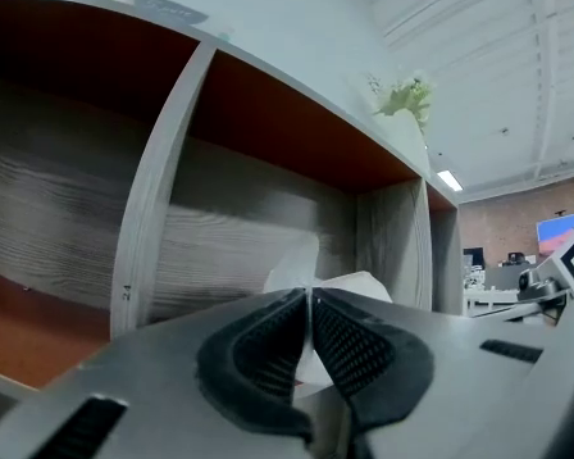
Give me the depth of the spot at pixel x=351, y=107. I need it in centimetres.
37.8 centimetres
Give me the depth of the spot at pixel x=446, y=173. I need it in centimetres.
269.8 centimetres
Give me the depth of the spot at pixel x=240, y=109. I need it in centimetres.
15.1 centimetres
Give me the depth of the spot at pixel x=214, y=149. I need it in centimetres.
21.7 centimetres
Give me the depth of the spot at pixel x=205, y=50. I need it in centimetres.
8.5 centimetres
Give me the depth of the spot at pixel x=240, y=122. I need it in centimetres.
17.1 centimetres
